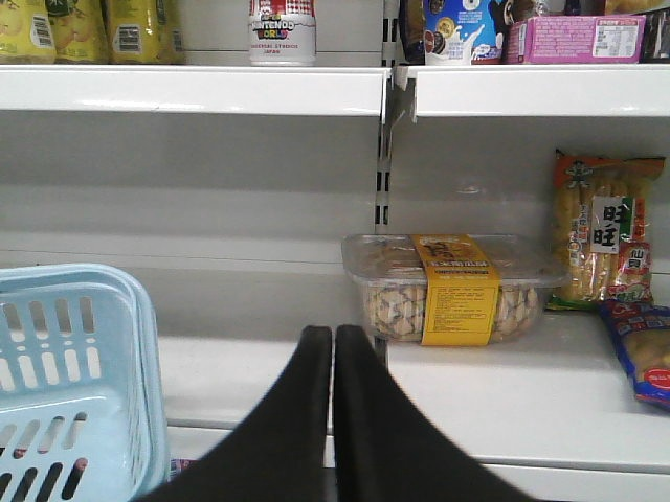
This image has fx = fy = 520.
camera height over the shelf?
The camera is 302 mm above the shelf.
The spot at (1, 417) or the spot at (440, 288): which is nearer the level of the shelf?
The one that's lower is the spot at (1, 417).
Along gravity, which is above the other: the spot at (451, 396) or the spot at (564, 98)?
Of the spot at (451, 396) and the spot at (564, 98), the spot at (564, 98) is higher.
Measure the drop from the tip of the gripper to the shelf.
The fingertips are 235 mm off the shelf.
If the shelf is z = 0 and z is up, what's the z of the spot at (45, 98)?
Measured up from the shelf, the spot at (45, 98) is at 278 mm.
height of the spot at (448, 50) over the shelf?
The spot at (448, 50) is 307 mm above the shelf.
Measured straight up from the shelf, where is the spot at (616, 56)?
Relative to the shelf, the height of the spot at (616, 56) is 301 mm.
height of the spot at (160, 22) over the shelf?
Relative to the shelf, the height of the spot at (160, 22) is 343 mm.
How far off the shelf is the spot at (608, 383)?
The spot at (608, 383) is 0 mm above the shelf.
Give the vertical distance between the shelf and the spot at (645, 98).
Relative to the shelf, the height of the spot at (645, 98) is 277 mm.
